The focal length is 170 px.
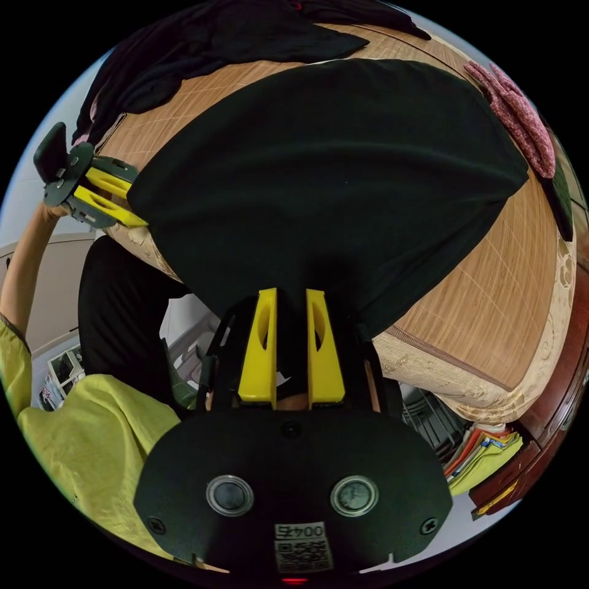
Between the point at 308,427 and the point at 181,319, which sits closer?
the point at 308,427

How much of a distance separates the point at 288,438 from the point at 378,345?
0.167 metres

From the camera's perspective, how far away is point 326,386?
2.46 inches

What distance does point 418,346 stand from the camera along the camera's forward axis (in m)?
0.169

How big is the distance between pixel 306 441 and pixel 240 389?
3.3cm

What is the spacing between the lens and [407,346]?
0.171m

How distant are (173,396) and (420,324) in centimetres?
50.4

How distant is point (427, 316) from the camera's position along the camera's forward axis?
160mm

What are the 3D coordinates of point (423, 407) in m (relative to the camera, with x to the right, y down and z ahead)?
(0.786, 0.666, 0.737)

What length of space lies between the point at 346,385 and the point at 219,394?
0.052m

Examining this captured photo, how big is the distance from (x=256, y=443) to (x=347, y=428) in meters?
0.029

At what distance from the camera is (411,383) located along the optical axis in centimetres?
19.6

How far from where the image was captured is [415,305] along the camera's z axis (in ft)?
0.526

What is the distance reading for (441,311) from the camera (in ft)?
0.513

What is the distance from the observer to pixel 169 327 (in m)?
0.873

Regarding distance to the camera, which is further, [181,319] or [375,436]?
[181,319]

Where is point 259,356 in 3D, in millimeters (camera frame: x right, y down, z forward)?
(-16, 26, 74)

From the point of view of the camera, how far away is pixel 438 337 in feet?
0.533

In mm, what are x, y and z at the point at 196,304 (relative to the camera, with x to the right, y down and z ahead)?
(-525, 27, 823)

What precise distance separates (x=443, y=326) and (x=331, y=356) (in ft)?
0.610
